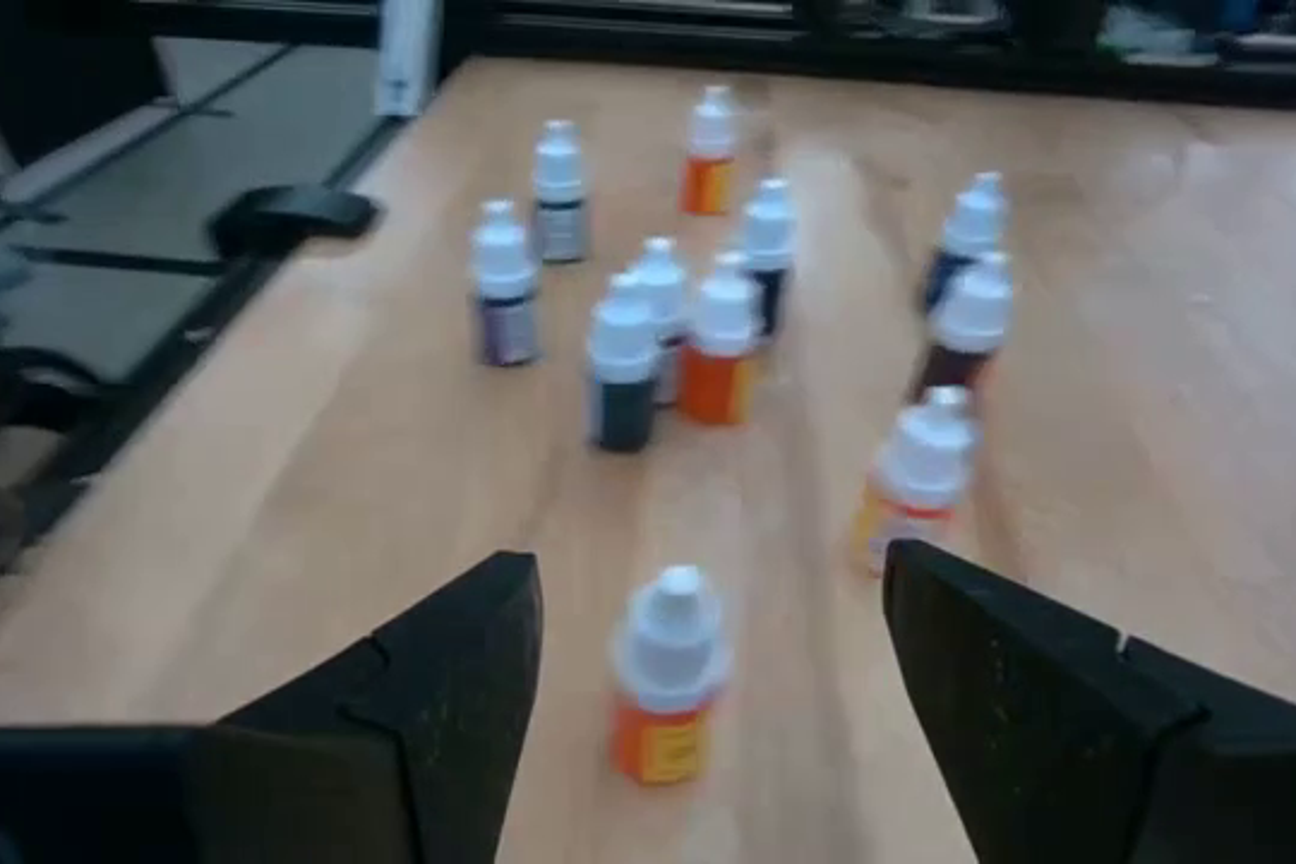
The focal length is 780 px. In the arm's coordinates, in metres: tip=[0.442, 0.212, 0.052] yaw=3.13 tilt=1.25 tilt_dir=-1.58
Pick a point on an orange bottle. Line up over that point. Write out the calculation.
Orange bottle: pixel (663, 673)
Where the gripper would land: (709, 671)
Error right in the picture ≈ -0.007 m
Error up in the picture ≈ 0.000 m
Picture right, in the arm's axes = (cos(yaw), sin(yaw)) = (cos(3.13), sin(3.13)) = (-1.000, 0.012)
Picture up, in the arm's axes = (-sin(yaw), cos(yaw)) = (-0.012, -1.000)
Move = error right × picture right + error up × picture up = -0.007 × (-1.000, 0.012) + 0.000 × (-0.012, -1.000) = (0.007, 0.000) m
Goal = tip + move = (0.442, 0.212) + (0.007, 0.000) = (0.449, 0.212) m
Length of the move = √(0.007² + 0.000²) = 0.007 m
Lined up before moving (within 0.02 m)? 0.007 < 0.02, so yes
